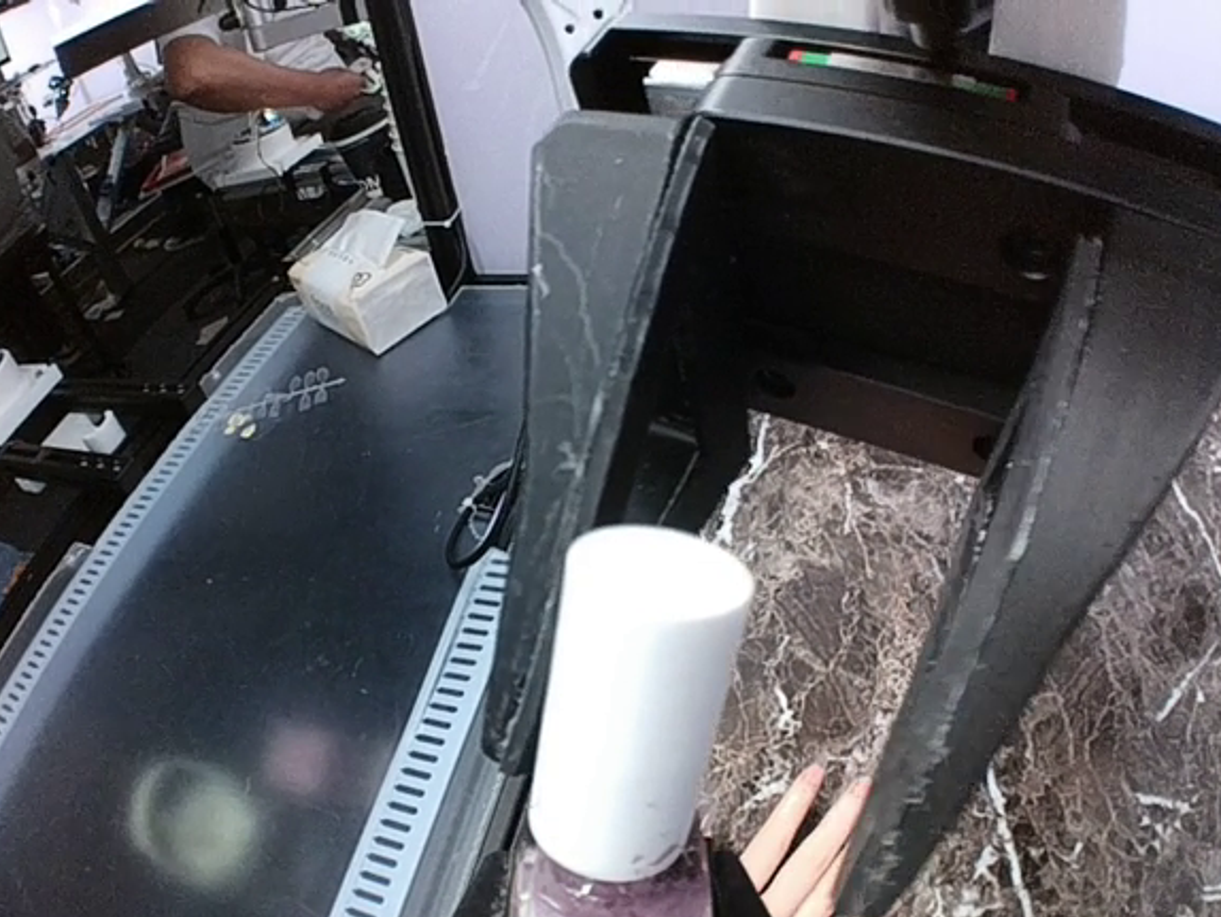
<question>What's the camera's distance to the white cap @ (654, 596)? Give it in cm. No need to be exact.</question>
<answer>5 cm.</answer>
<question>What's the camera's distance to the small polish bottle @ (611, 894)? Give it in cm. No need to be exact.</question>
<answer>6 cm.</answer>
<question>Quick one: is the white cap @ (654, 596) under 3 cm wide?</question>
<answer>Yes.</answer>
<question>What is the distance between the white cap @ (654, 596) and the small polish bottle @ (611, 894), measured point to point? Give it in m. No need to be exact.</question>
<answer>0.03 m.</answer>
